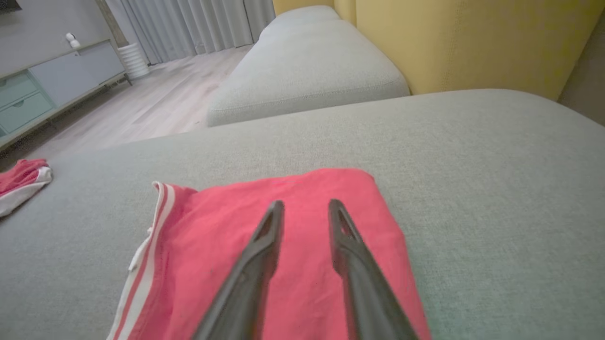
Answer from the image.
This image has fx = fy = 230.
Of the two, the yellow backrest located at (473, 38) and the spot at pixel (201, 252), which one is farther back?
yellow backrest located at (473, 38)
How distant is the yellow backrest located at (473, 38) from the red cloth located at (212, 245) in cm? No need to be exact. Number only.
59
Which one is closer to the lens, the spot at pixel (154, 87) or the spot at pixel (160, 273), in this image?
spot at pixel (160, 273)
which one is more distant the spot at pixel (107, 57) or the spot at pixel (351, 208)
spot at pixel (107, 57)
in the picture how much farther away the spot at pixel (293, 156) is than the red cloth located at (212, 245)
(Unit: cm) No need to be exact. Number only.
12
